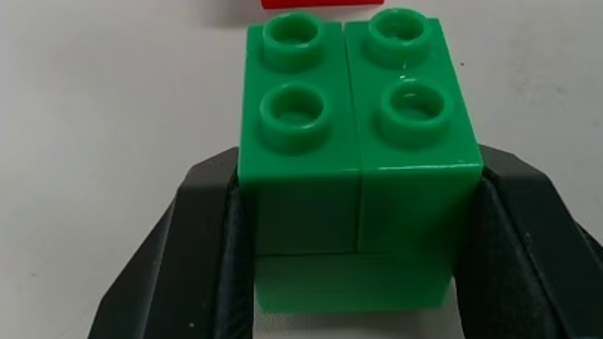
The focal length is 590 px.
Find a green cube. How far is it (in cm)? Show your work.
Position in the image: (350, 150)
Endpoints: (239, 166), (480, 156)
Size in the image = sqrt((480 - 239)**2 + (166 - 156)**2) = 241 px
Real size ~ 3.1 cm
Distance = focal length * real size / size in the image = 590 * 3.1 / 241 = 7.6 cm
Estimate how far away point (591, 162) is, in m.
0.11
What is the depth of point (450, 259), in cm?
8.9
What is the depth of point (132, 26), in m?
0.14
